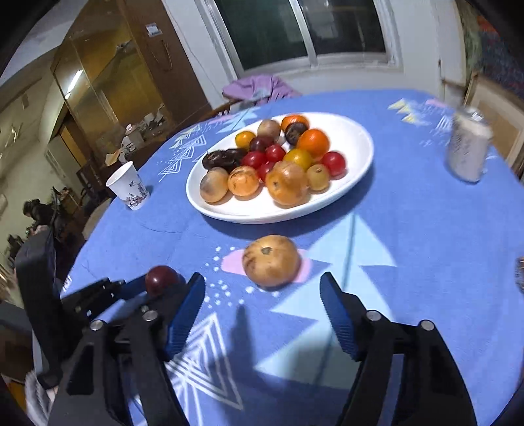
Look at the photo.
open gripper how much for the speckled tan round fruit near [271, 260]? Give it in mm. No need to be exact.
47
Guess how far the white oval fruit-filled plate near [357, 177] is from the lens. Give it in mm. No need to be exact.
173
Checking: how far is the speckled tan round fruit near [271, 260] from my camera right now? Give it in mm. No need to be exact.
152
